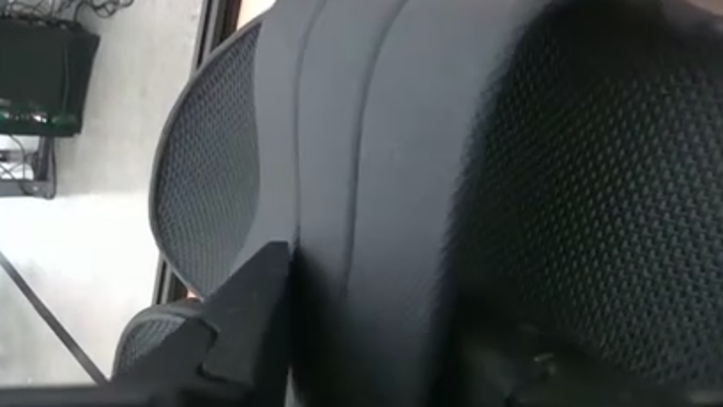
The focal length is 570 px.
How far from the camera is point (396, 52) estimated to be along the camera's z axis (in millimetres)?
92

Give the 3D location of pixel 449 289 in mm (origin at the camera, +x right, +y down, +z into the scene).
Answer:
(12, 12, 81)

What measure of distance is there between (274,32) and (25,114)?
2.455 m

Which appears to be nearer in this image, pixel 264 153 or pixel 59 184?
pixel 264 153

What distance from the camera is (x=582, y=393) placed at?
6.0 centimetres

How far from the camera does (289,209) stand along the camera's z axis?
108mm

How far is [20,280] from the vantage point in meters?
2.730

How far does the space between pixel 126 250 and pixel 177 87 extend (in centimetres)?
67.1

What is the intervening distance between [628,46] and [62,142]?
2724 mm

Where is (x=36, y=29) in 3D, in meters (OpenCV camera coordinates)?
(-1.266, -0.678, 2.051)

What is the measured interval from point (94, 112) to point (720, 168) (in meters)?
2.471

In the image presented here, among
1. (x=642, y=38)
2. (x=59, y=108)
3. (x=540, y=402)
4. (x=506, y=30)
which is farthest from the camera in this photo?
(x=59, y=108)

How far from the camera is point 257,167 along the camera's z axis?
138mm

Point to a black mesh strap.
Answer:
(554, 170)

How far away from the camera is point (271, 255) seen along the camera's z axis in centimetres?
9.9

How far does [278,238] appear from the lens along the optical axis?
0.111m

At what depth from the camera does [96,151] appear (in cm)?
223.8

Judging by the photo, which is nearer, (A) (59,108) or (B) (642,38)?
(B) (642,38)
